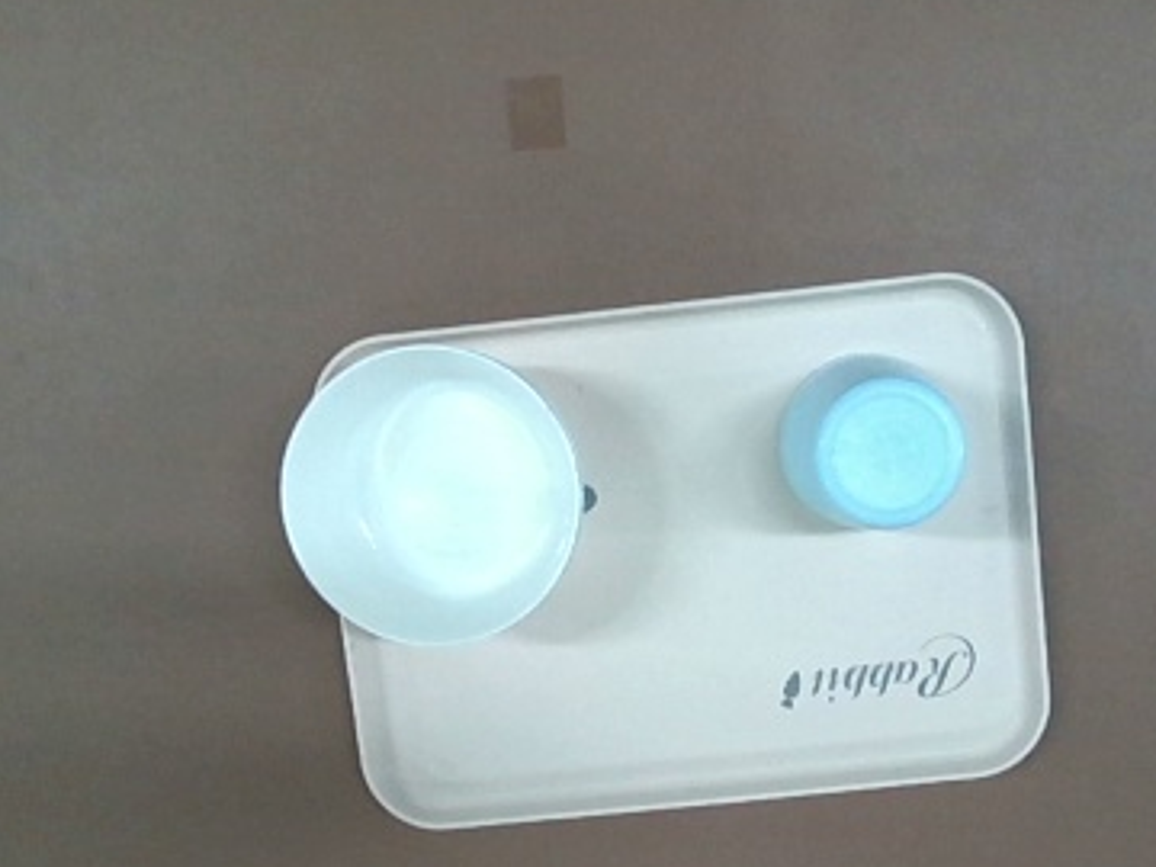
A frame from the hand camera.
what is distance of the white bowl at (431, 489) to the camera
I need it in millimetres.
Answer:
529
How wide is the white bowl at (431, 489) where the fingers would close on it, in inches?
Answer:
4.6
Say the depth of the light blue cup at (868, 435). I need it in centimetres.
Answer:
45.5
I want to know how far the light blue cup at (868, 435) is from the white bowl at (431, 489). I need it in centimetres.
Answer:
19.0
